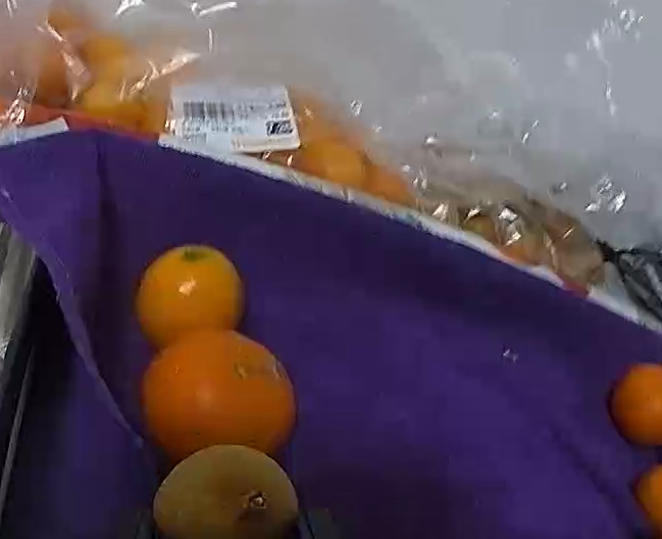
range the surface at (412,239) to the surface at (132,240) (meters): 0.115
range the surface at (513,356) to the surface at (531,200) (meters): 0.115
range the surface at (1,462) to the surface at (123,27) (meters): 0.218
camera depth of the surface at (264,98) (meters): 0.295
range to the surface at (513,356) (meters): 0.283
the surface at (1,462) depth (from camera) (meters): 0.110
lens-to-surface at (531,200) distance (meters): 0.358
